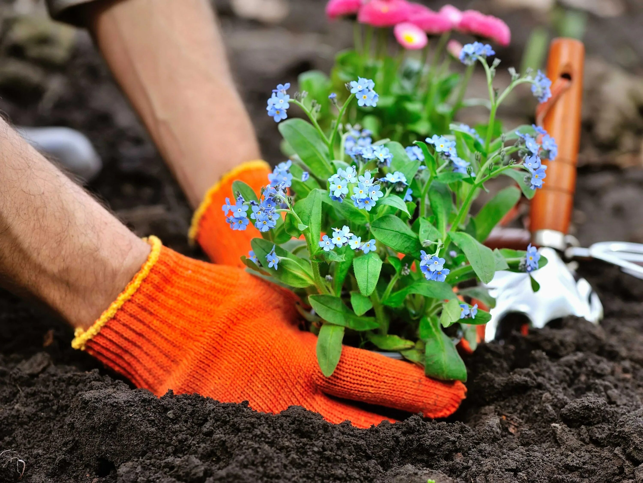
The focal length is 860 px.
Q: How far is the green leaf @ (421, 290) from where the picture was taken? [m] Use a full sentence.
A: The z-distance from the camera to the green leaf @ (421, 290) is 0.475 metres.
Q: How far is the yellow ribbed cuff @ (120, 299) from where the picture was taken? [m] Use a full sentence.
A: The z-distance from the camera to the yellow ribbed cuff @ (120, 299) is 0.496 metres.
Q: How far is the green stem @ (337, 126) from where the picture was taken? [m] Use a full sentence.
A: The z-distance from the camera to the green stem @ (337, 126) is 0.482 metres.
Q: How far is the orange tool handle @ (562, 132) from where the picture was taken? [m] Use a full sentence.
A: The z-distance from the camera to the orange tool handle @ (562, 132) is 0.636 metres.
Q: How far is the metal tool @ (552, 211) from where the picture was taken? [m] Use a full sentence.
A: The z-distance from the camera to the metal tool @ (552, 211) is 0.636 metres.
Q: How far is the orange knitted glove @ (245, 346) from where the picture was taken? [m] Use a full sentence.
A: The z-distance from the camera to the orange knitted glove @ (245, 346) is 0.492 metres.
